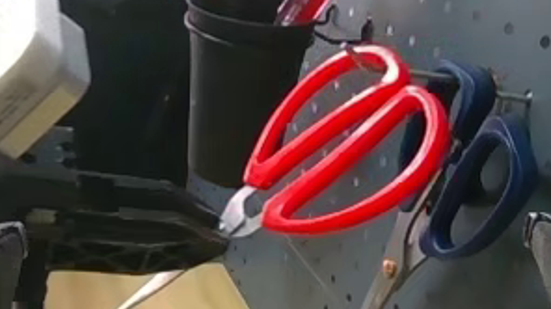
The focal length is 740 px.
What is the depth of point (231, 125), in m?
0.457
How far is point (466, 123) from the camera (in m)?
0.316
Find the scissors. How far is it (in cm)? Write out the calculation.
Position in the image: (378, 108)
Edges: (266, 226), (413, 86)
Span in pixels = sqrt((413 - 266)^2 + (226 - 86)^2) = 203 px
True span: about 8.2 cm
Depth = focal length * true span / span in pixels = 740 * 8.2 / 203 = 29.9 cm
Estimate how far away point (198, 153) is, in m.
0.486
